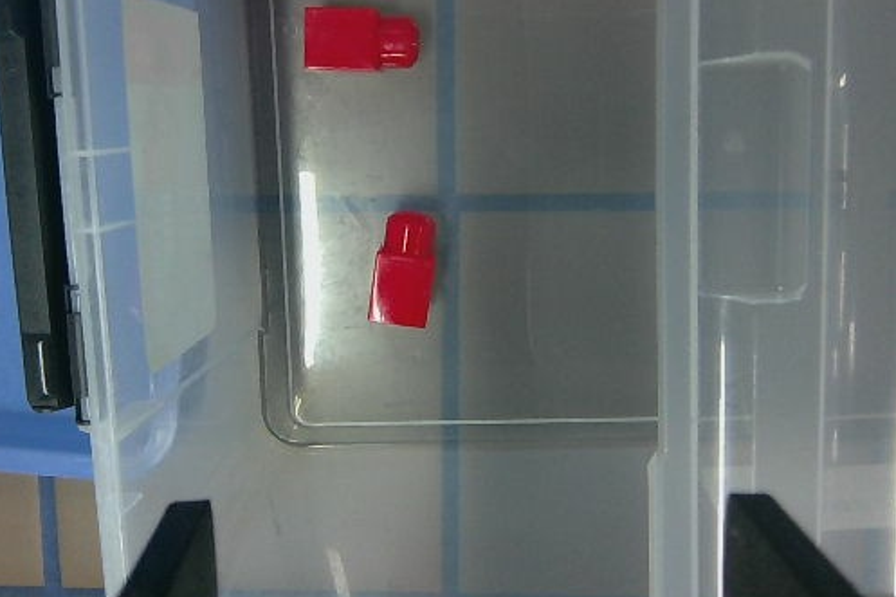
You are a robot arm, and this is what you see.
To be level with the red block at <345, 38>, the gripper must still advance 26.6 cm.
Relative to my fingers, the red block at <345, 38> is on my left.
The gripper-frame vertical offset from the gripper line to the red block at <345, 38> comes out to 11.5 cm up.
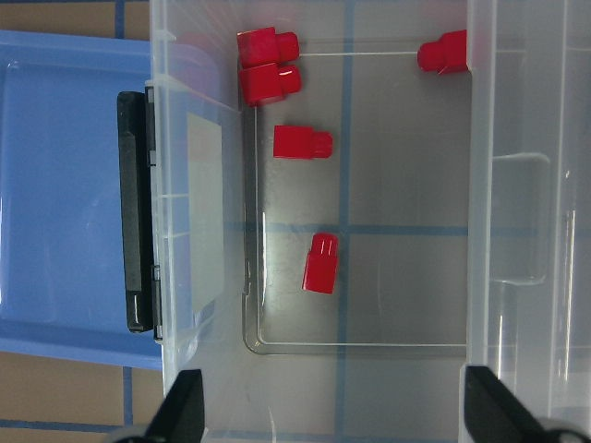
To be level with the red block at <320, 263>, the gripper must still advance 25.6 cm.
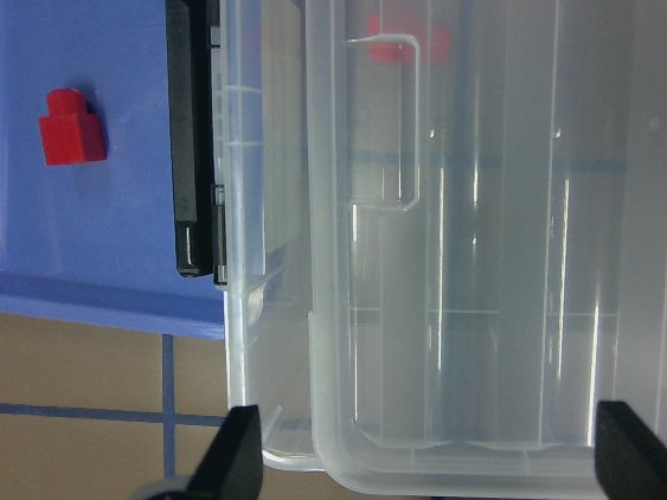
To be level with the red block at <69, 132>, the gripper must still advance 26.3 cm.
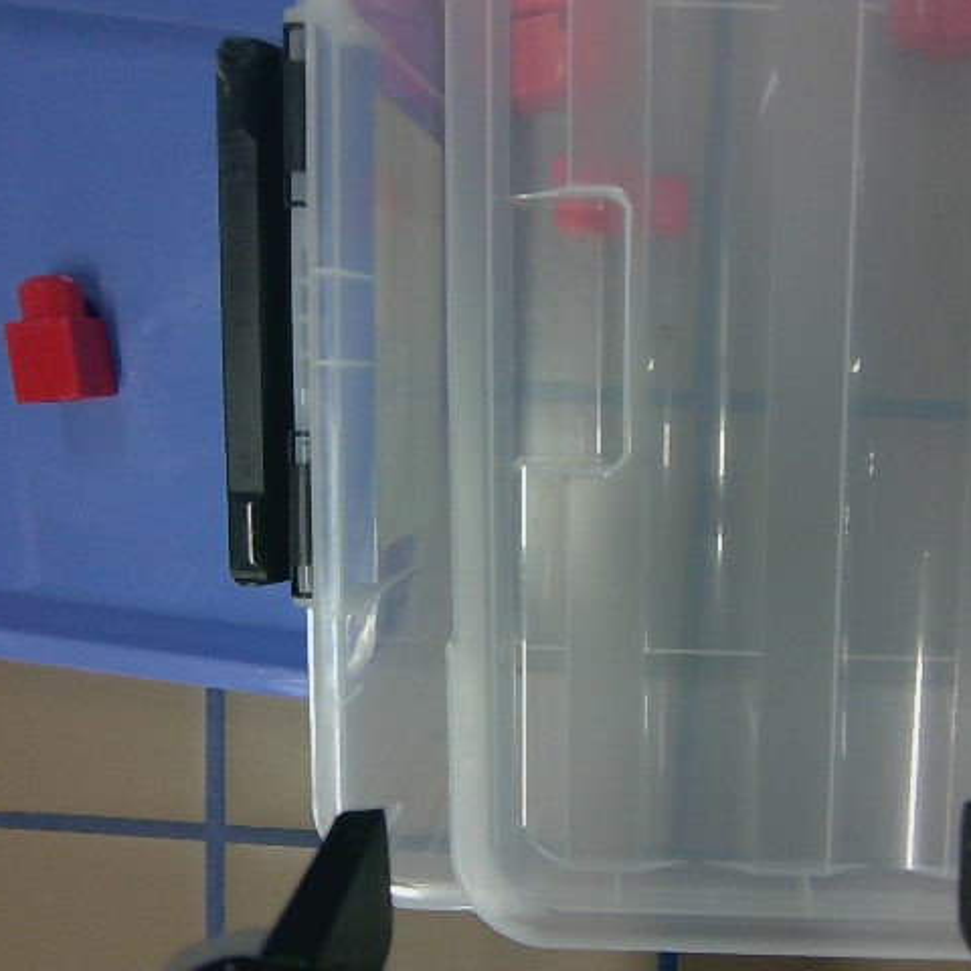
To be level with the red block at <57, 344>, the gripper must still advance 27.3 cm.
